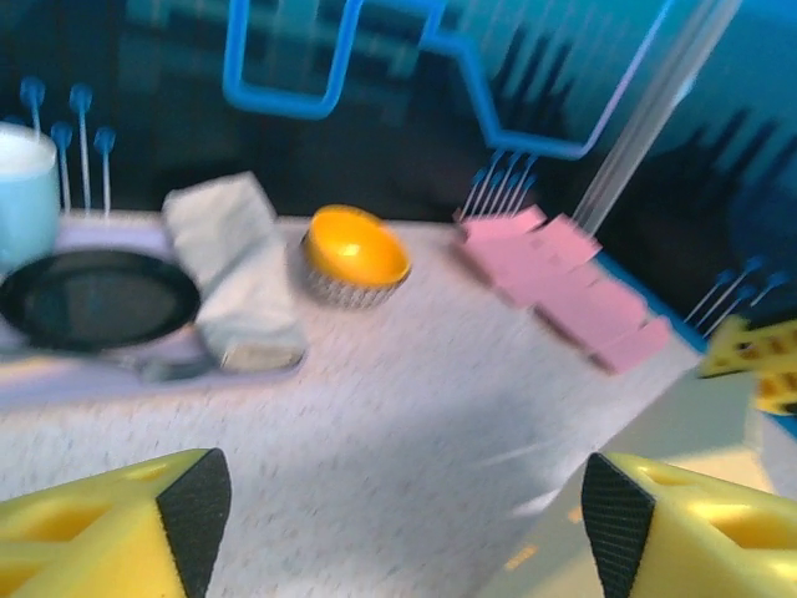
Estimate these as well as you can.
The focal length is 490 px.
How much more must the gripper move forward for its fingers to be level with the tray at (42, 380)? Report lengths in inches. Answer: 8.4
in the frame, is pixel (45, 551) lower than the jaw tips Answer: yes
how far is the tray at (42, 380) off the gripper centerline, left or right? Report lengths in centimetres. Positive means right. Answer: -26.7
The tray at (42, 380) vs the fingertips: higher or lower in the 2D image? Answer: higher
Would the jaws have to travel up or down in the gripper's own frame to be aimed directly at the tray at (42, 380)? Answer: down
